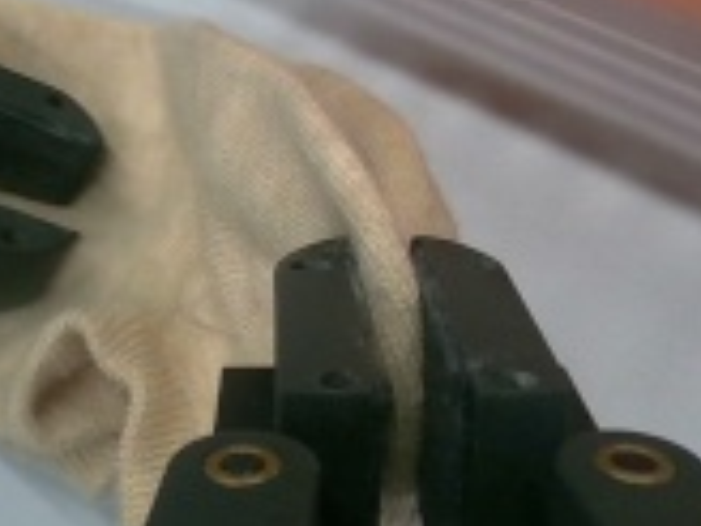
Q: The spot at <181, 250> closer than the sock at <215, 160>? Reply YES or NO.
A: NO
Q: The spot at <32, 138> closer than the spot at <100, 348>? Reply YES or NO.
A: NO
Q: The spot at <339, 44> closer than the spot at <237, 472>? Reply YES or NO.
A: NO
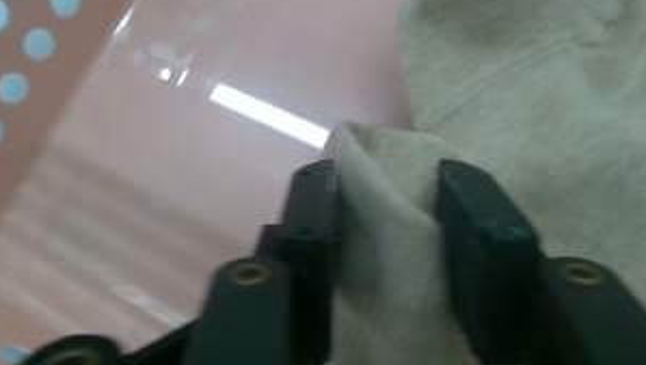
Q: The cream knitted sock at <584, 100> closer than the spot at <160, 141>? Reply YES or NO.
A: YES
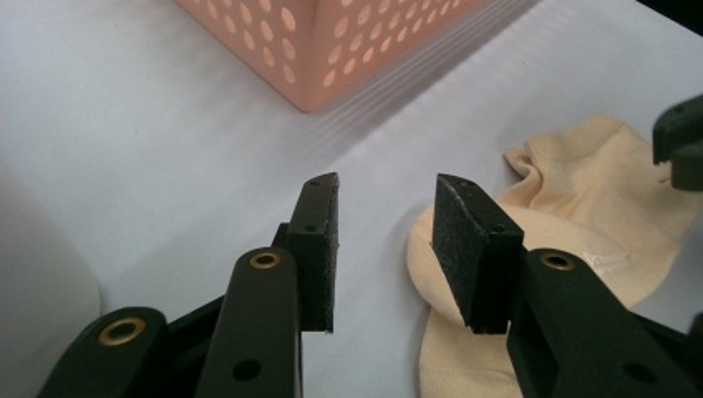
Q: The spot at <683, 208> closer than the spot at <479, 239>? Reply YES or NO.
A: NO
